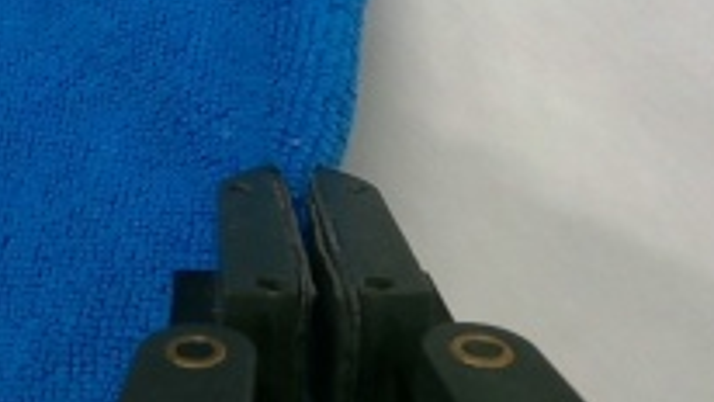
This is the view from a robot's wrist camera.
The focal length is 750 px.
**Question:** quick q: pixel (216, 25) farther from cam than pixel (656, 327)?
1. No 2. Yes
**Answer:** 2.

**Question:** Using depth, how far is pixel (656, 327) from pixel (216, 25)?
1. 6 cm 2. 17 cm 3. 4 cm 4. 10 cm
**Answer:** 4.

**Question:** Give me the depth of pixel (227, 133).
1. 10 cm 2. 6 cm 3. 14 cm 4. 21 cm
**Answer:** 3.

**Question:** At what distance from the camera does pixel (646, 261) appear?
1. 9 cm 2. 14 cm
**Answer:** 2.

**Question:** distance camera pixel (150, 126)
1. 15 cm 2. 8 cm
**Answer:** 1.

